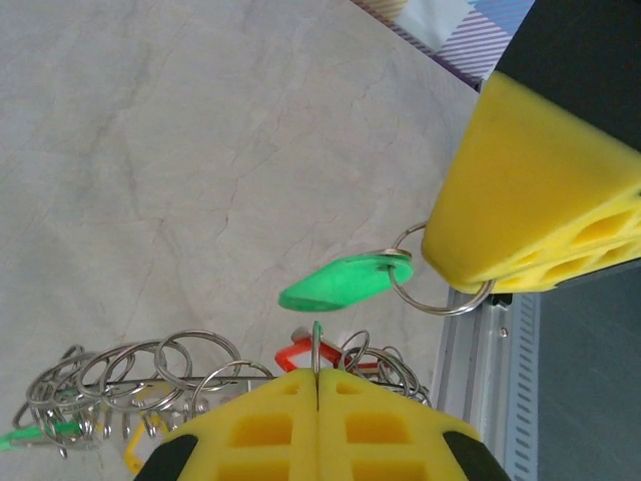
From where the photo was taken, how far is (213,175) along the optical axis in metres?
0.36

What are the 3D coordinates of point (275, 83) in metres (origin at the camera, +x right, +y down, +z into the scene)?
(-0.044, -0.180, 0.447)

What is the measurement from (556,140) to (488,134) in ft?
0.04

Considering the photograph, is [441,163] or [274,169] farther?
[441,163]

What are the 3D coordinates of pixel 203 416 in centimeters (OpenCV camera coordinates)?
(-2.0, 3.1, 6.9)

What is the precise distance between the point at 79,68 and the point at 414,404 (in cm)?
40.6

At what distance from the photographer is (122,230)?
305 mm

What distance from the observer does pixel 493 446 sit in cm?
36.1

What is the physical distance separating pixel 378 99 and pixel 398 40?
0.523 ft

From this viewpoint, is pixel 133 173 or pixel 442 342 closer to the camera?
pixel 133 173

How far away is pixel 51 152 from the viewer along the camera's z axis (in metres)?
0.31

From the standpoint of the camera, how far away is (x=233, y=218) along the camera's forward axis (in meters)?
0.35

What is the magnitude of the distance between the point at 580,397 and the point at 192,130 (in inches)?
19.73

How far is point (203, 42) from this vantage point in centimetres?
42.8

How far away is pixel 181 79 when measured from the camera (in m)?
0.39

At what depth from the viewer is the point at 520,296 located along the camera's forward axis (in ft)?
1.52

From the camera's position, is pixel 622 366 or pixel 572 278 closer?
pixel 572 278
